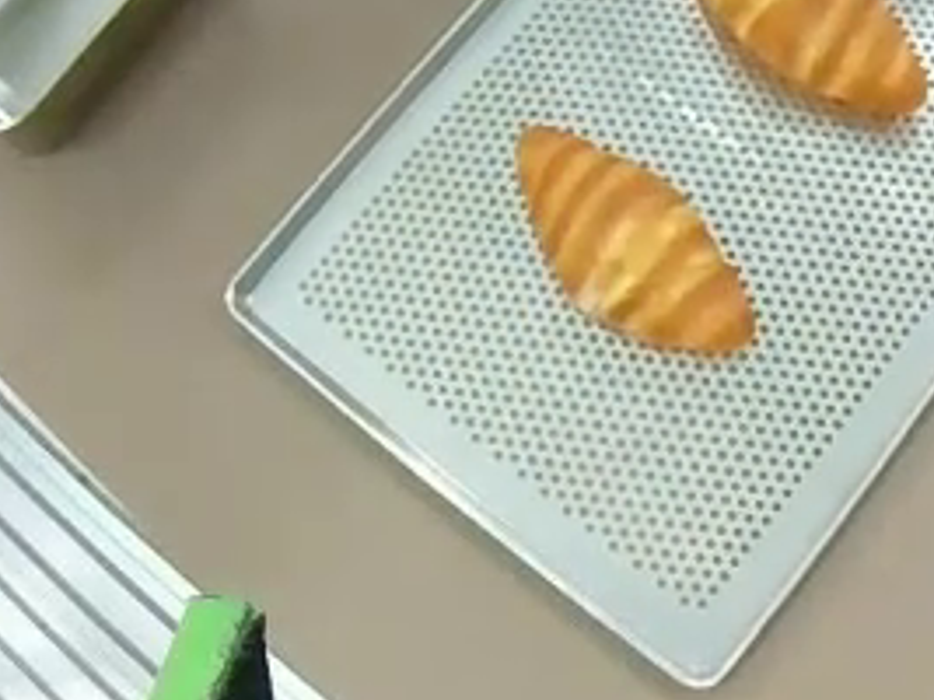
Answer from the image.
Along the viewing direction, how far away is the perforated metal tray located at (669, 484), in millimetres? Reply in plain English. Looking through the camera, the perforated metal tray located at (669, 484) is about 587 mm away.
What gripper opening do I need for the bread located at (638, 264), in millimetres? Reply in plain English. Edge to edge, the bread located at (638, 264) spans 66 mm.
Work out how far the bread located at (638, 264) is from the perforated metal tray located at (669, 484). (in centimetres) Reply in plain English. In the real scene, the bread located at (638, 264) and the perforated metal tray located at (669, 484) are separated by 10.5 cm, point to point.
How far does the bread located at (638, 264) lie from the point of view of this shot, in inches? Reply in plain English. The distance from the camera to the bread located at (638, 264) is 22.6 in.
